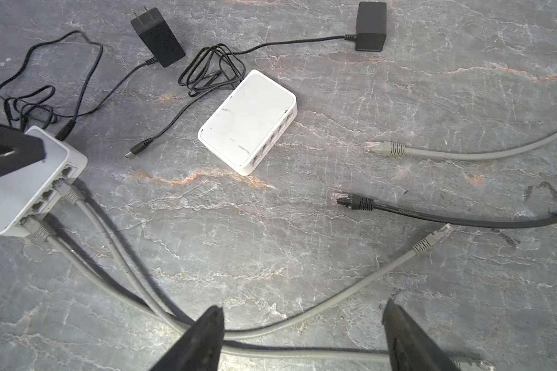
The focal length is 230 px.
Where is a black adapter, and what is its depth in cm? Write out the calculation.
Pixel: (150, 26)
Opposite edges: (145, 44), (170, 29)
Span in the image = √((170 - 145)² + (44 - 29)²) = 29 px
Physical span ≈ 3.4 cm
Distance from the camera = focal length × physical span / span in the image = 230 × 3.4 / 29 = 27.0 cm
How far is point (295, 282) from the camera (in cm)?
23.1
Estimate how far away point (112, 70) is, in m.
0.315
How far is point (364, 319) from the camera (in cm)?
21.9
